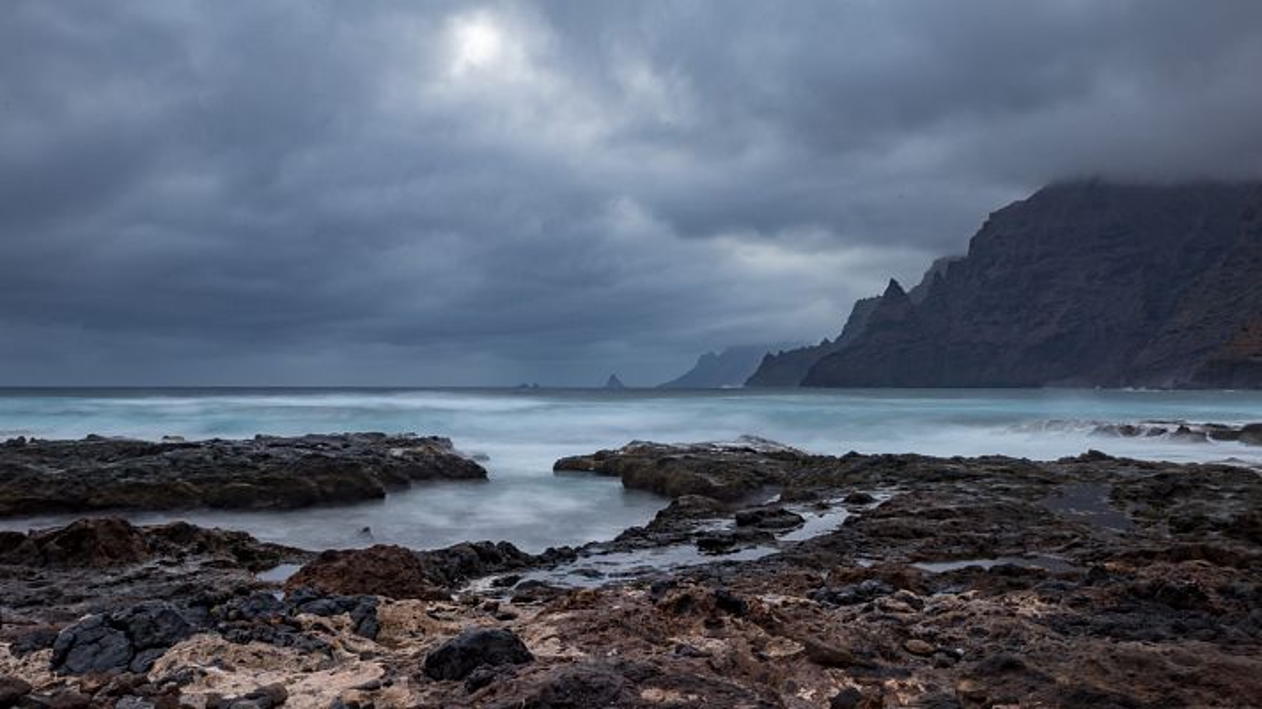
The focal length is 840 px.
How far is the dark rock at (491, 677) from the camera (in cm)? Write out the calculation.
Opposite edges: (464, 690), (519, 665)
Actual span ≈ 34.9 cm
Apparent span = √((519 − 464)² + (690 − 665)²) = 60 px
Distance = focal length × actual span / apparent span = 840 × 34.9 / 60 = 488.6 cm
